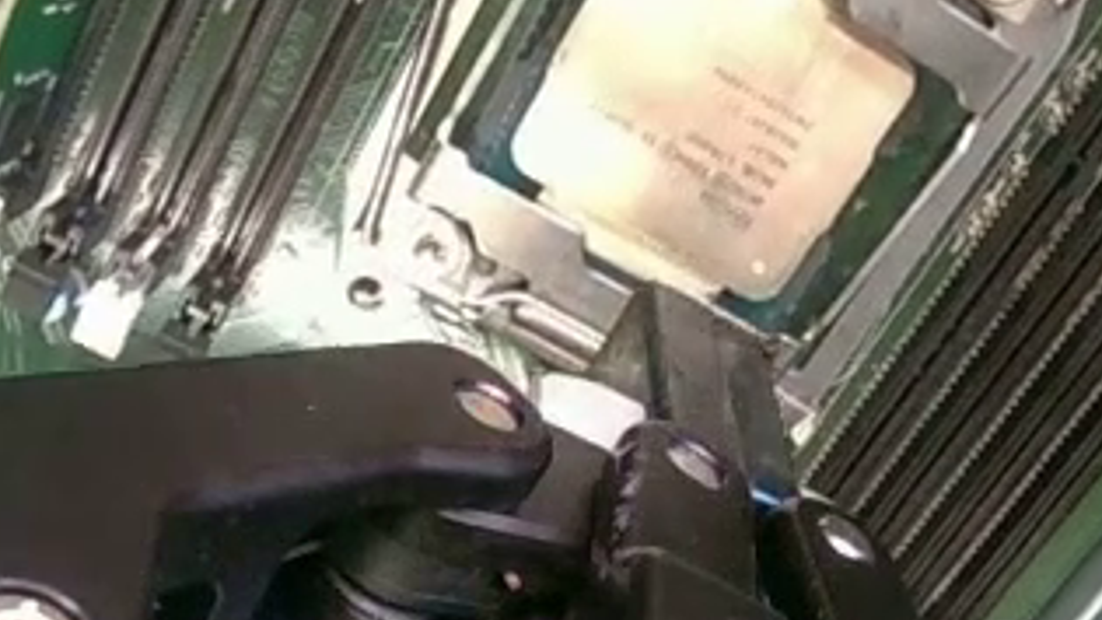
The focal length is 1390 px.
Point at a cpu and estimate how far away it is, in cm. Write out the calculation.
Pixel: (715, 106)
Opposite edges: (572, 29), (848, 201)
Apparent span = √((848 - 572)² + (201 - 29)²) = 325 px
Actual span ≈ 4.4 cm
Distance from the camera = focal length × actual span / apparent span = 1390 × 4.4 / 325 = 18.8 cm
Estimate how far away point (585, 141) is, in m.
0.18
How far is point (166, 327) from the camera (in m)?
0.20
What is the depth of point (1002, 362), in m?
0.21
